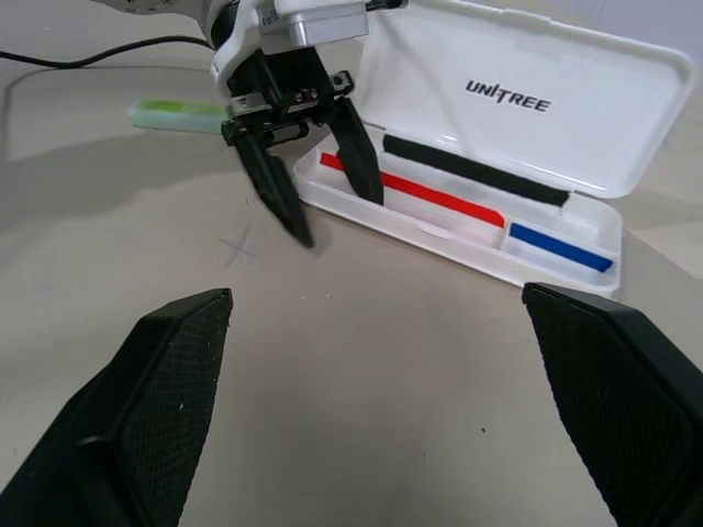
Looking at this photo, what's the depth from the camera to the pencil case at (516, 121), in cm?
around 28.6 centimeters
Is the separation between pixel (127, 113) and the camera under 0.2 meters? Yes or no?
no
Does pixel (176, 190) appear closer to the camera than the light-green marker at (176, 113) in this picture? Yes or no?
yes
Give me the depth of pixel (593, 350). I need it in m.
around 0.075 meters
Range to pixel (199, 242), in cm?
around 25.5 centimeters
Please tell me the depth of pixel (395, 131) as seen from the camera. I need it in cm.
around 32.4 centimeters
